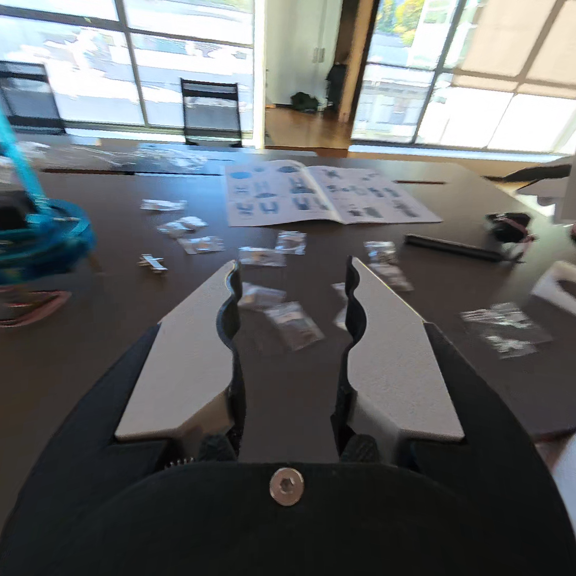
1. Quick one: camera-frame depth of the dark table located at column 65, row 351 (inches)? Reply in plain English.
The dark table located at column 65, row 351 appears at a camera distance of 10.9 inches.
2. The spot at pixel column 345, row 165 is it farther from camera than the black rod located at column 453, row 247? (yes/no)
Yes.
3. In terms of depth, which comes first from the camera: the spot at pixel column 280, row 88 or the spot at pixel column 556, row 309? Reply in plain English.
In the depth comparison of the spot at pixel column 280, row 88 and the spot at pixel column 556, row 309, the closer one is the spot at pixel column 556, row 309.
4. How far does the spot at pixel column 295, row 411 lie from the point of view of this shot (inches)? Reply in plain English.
The range from the camera to the spot at pixel column 295, row 411 is 9.8 inches.
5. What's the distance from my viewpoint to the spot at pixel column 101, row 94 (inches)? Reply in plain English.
The z-distance from the camera to the spot at pixel column 101, row 94 is 117.0 inches.
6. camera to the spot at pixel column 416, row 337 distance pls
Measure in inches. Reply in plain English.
The depth of the spot at pixel column 416, row 337 is 3.4 inches.
